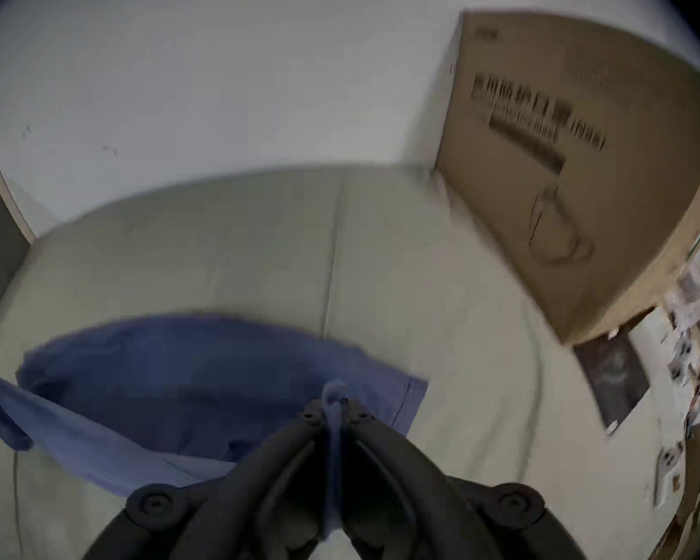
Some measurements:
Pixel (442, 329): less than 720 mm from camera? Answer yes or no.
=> Yes
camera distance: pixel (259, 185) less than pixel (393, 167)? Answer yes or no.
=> Yes
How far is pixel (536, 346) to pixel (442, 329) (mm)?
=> 154
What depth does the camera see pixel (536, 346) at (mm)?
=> 287
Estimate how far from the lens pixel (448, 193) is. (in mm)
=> 546
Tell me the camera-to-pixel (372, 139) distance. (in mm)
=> 587
